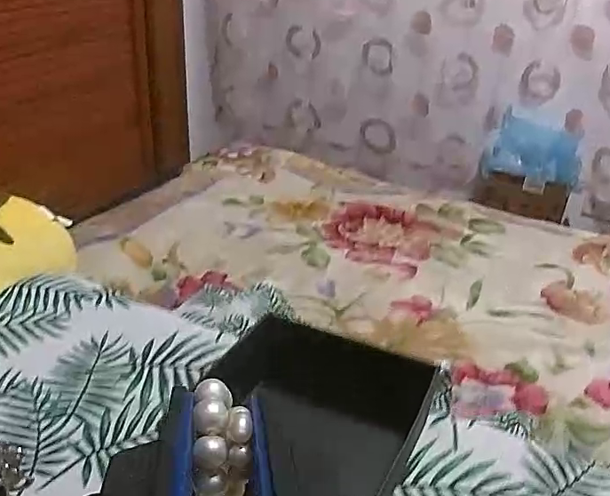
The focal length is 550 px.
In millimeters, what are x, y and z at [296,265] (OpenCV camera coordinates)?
(-18, 35, 1118)

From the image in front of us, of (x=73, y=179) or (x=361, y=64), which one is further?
(x=361, y=64)

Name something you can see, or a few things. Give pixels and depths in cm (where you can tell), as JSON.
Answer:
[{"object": "pearl necklace", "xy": [221, 446]}, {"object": "floral bedspread", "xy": [403, 251], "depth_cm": 119.6}, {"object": "box", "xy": [341, 393], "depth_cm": 37.2}]

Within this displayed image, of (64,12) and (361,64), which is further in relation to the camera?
(361,64)

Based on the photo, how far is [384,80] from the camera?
2084 mm

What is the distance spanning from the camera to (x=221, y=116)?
8.038ft

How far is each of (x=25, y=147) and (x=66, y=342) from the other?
79.6cm

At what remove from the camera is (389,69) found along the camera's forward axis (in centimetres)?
206.0

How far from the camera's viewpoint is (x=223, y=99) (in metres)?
2.406

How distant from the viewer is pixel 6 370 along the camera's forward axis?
0.393 metres

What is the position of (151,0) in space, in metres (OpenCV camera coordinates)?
(-0.387, -0.663, 1.310)

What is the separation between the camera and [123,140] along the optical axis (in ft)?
4.448

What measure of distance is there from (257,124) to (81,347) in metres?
2.058

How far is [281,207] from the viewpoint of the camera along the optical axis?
1338 millimetres

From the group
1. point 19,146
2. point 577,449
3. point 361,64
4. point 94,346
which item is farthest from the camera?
point 361,64

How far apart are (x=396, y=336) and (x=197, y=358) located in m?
0.543

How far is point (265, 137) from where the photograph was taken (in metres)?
2.400

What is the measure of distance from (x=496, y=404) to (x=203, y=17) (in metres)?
2.084
